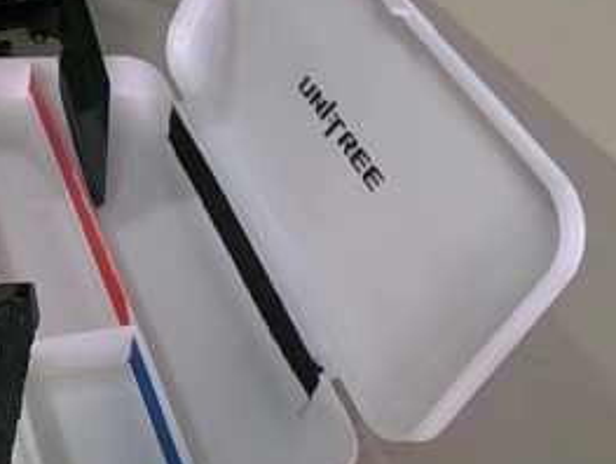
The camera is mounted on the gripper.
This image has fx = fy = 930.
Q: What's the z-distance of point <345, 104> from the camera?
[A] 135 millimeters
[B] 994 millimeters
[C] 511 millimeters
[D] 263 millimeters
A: D
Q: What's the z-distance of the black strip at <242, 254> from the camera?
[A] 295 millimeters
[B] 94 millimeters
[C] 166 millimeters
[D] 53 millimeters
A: A
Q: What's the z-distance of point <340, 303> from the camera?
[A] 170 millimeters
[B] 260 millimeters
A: B
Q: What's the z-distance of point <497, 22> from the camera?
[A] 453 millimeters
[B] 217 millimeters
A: A
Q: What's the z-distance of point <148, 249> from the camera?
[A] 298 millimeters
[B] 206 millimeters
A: A
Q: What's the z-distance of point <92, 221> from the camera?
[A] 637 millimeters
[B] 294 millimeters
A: B
